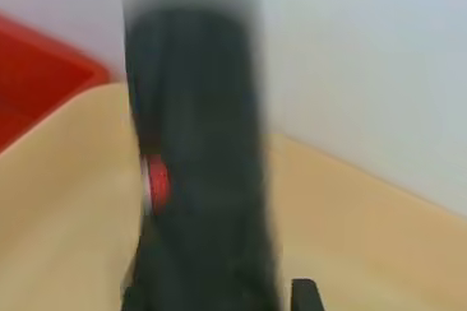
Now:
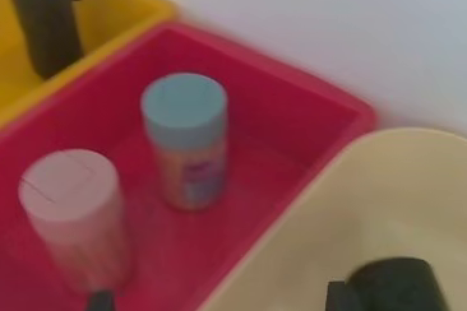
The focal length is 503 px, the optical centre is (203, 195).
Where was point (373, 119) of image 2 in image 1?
[106, 77]
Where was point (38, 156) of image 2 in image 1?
out of view
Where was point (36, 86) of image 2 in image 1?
out of view
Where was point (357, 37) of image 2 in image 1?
[91, 4]
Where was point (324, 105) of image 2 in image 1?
[64, 67]
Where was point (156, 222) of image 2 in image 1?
out of view
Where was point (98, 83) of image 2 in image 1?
out of view
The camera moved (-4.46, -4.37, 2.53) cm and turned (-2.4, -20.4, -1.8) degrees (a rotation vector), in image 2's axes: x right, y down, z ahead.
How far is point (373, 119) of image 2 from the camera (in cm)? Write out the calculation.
Same point in image 1: (106, 77)
Lens distortion: small
With the camera's turn undone = (106, 77) rotated by (2.4, 20.4, 1.8) degrees = (291, 55)
Parallax in x = 291 - 373 = -82 px
Pixels from centre = 291 - 203 = 88 px
Depth = (focal length * move right - pixels from centre * move ahead) / parallax = (503 * (-4.46) - 88 * 2.53) / (-82) = (-2243.38 - 222.64) / (-82) = -2466.02 / (-82) = 30.1 cm
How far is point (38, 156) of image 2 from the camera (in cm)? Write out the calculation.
Same point in image 1: out of view, so can't triangulate
Depth: about 32.5 cm
